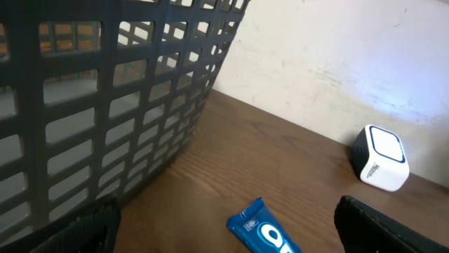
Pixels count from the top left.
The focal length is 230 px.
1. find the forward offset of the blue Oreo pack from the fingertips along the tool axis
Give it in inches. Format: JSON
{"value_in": 4.8}
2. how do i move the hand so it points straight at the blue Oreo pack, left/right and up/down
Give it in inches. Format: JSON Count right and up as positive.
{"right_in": 1.4, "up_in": -6.1}
